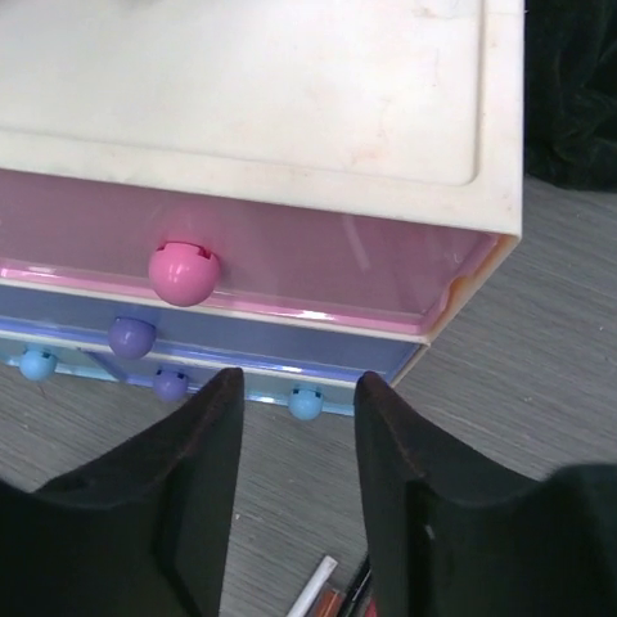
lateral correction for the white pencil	right 0.4in
